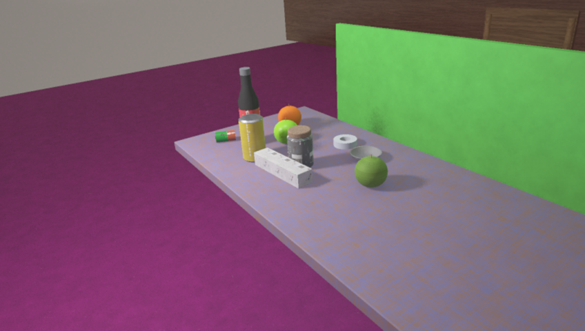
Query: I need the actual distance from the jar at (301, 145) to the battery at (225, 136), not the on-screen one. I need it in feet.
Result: 1.1 ft.
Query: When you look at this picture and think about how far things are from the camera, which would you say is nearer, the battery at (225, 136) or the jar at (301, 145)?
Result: The jar.
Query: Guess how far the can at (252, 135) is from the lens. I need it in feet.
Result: 3.8 ft.
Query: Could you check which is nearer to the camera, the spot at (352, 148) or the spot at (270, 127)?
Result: The spot at (352, 148).
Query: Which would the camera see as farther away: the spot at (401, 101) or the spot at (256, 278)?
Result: The spot at (256, 278).
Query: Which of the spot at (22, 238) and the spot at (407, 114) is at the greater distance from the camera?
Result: The spot at (22, 238).
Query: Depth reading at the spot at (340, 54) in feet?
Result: 5.3 ft.
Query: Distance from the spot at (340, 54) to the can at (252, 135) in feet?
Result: 2.1 ft.
